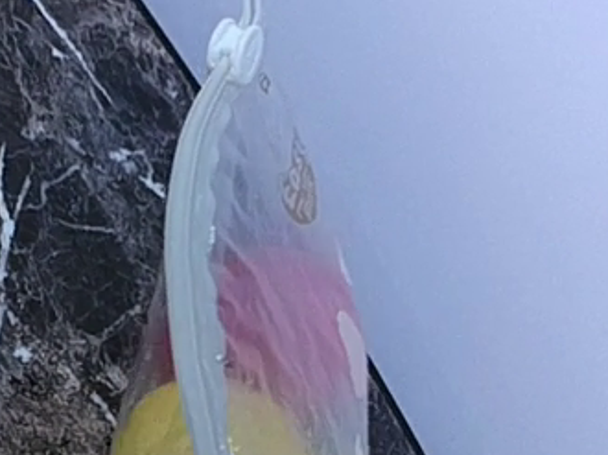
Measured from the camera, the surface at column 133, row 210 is 35.6 cm away.
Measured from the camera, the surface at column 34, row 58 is 34.6 cm away.
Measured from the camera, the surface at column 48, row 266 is 29.9 cm away.
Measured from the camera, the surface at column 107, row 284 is 32.2 cm away.
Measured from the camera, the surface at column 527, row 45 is 36.8 cm away.
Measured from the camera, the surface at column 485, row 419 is 47.2 cm away.
